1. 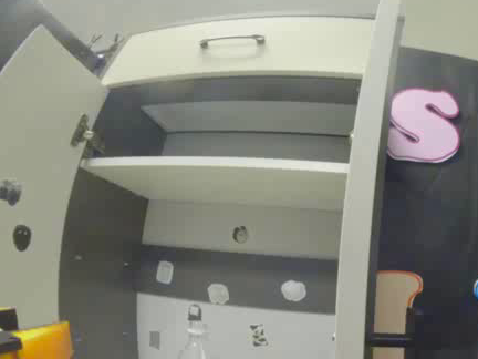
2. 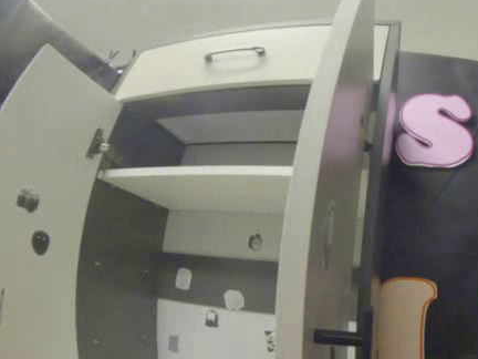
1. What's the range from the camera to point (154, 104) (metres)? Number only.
0.724
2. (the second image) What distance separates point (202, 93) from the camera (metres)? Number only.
0.652
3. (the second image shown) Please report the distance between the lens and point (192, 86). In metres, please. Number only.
0.647
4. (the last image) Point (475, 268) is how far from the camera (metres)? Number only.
0.609
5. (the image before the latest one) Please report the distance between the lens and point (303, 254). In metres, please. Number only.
0.714
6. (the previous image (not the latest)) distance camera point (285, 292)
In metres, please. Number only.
0.694
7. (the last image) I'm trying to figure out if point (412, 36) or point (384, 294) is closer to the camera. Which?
point (384, 294)
